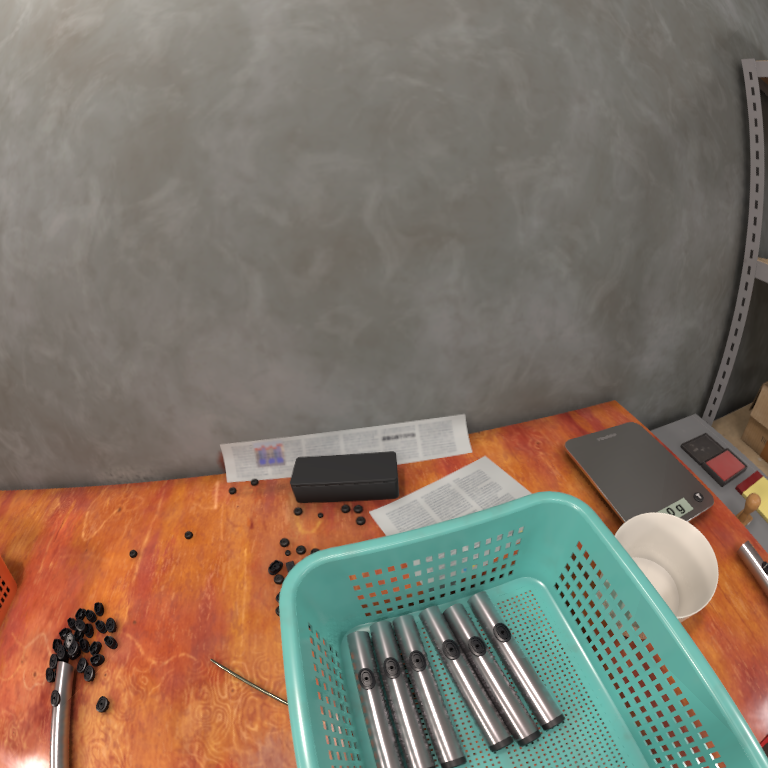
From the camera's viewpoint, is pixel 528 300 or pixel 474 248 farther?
pixel 528 300

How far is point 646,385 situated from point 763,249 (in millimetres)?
551

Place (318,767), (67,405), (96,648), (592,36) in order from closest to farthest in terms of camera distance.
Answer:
(318,767) < (96,648) < (592,36) < (67,405)

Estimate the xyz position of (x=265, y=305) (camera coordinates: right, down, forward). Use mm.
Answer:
(-150, -99, 437)

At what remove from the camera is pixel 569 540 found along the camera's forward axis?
29.8 cm

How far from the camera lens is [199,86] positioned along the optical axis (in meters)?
0.287

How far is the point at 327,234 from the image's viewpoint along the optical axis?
1.341 ft

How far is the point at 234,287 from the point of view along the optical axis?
16.47 inches

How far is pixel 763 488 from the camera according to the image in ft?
1.411

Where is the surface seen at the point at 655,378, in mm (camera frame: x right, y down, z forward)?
(574, -12, 622)

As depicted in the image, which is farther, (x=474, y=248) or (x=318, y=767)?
(x=474, y=248)

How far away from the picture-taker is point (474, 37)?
0.989ft

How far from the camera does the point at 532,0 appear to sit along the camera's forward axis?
0.268m

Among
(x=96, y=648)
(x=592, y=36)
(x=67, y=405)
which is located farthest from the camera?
(x=67, y=405)

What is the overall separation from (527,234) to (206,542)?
1.996 feet

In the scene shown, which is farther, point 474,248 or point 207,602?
point 474,248

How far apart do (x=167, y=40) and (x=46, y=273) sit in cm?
35.3

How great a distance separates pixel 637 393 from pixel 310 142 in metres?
0.735

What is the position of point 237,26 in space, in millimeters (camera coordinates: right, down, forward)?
(-173, -422, 255)

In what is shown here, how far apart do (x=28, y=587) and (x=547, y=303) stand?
93.0 centimetres

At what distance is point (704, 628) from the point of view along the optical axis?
0.730 feet

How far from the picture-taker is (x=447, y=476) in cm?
50.9

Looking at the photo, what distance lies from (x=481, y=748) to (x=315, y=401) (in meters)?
0.469
